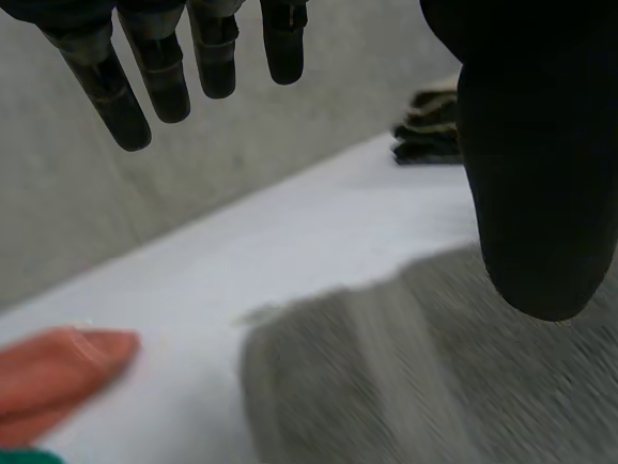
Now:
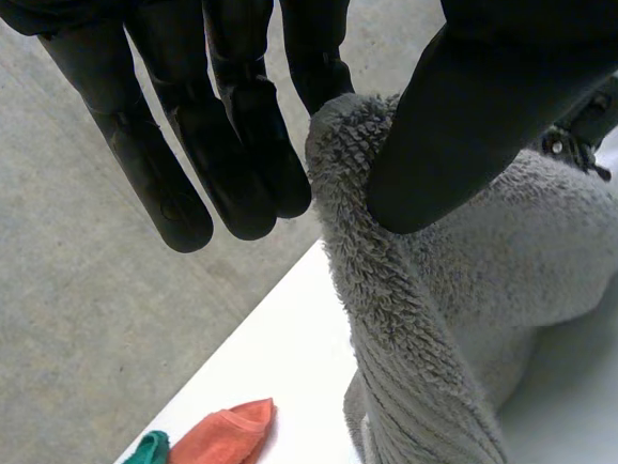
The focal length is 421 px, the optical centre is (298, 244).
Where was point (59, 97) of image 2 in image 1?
out of view
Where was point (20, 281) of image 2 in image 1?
out of view
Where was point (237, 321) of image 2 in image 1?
[138, 245]
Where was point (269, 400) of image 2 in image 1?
[134, 333]
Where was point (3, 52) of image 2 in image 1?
out of view
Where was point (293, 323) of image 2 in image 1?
[199, 263]
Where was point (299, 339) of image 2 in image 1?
[200, 281]
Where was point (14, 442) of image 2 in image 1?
out of view
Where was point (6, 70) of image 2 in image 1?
out of view
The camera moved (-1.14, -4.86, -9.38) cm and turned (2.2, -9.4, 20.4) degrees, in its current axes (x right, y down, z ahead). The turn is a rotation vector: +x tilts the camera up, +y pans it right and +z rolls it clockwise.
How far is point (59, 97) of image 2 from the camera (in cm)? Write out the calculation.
In image 1: out of view, so can't triangulate
Depth by eye ≈ 68.7 cm
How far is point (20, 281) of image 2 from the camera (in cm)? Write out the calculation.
In image 1: out of view, so can't triangulate
Depth by eye ≈ 63.7 cm
